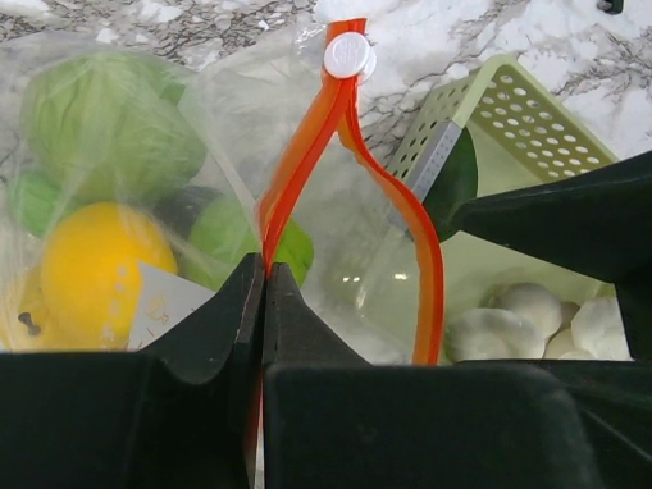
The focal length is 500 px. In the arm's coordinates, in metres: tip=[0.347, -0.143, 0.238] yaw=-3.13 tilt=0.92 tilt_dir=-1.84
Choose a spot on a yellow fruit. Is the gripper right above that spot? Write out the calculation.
Yellow fruit: pixel (95, 250)
Spot straight below the gripper: (171, 236)
Error right in the picture ≈ -0.049 m
Error up in the picture ≈ 0.001 m
Picture right, in the arm's axes = (cos(yaw), sin(yaw)) = (cos(-3.13), sin(-3.13)) = (-1.000, -0.012)
Picture up, in the arm's axes = (-sin(yaw), cos(yaw)) = (0.012, -1.000)
Move = error right × picture right + error up × picture up = -0.049 × (-1.000, -0.012) + 0.001 × (0.012, -1.000) = (0.049, 0.000) m
Target = tip + move = (0.347, -0.143) + (0.049, 0.000) = (0.396, -0.143) m
Distance to move = √(0.049² + 0.000²) = 0.049 m
Lined up (within 0.02 m)? 0.049 ≥ 0.02, so no
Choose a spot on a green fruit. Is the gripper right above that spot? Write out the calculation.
Green fruit: pixel (106, 131)
Spot straight below the gripper: (171, 236)
Error right in the picture ≈ -0.043 m
Error up in the picture ≈ 0.069 m
Picture right, in the arm's axes = (cos(yaw), sin(yaw)) = (cos(-3.13), sin(-3.13)) = (-1.000, -0.012)
Picture up, in the arm's axes = (-sin(yaw), cos(yaw)) = (0.012, -1.000)
Move = error right × picture right + error up × picture up = -0.043 × (-1.000, -0.012) + 0.069 × (0.012, -1.000) = (0.044, -0.068) m
Target = tip + move = (0.347, -0.143) + (0.044, -0.068) = (0.391, -0.211) m
Distance to move = √(0.044² + (-0.068)²) = 0.081 m
Lined up (within 0.02 m)? 0.081 ≥ 0.02, so no
